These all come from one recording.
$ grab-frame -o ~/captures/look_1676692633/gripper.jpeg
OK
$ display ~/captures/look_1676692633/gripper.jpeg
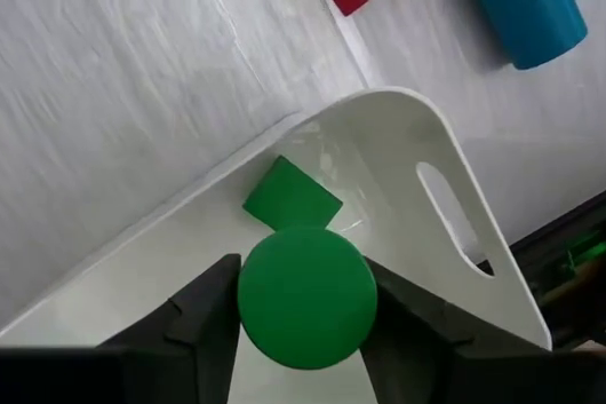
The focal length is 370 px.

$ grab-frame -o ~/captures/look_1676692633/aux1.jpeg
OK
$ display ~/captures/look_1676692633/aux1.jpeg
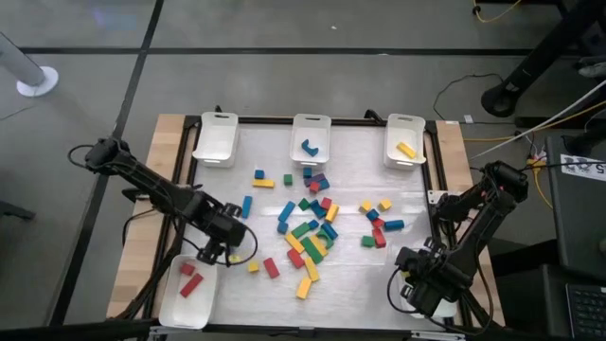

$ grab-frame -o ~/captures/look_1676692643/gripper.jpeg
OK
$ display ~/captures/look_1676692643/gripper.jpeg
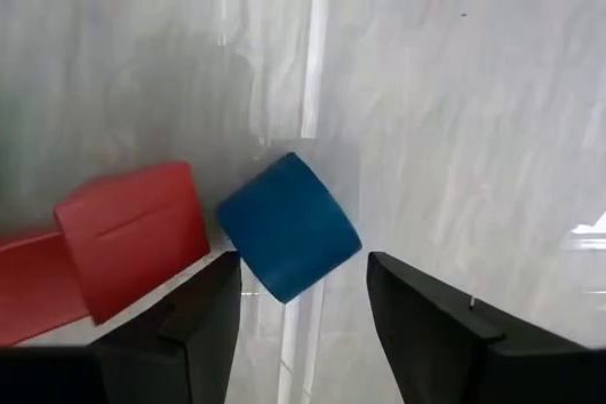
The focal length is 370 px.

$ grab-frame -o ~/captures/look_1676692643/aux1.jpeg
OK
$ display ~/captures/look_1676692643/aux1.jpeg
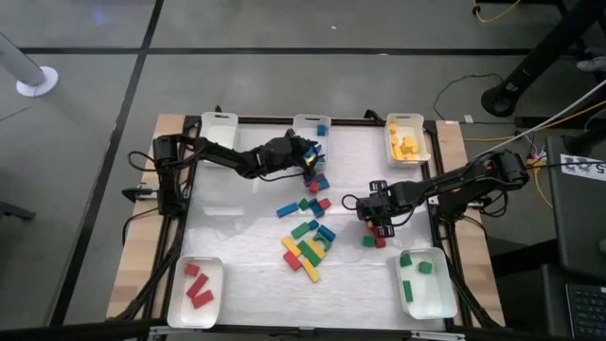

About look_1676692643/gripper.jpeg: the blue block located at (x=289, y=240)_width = 1 inch
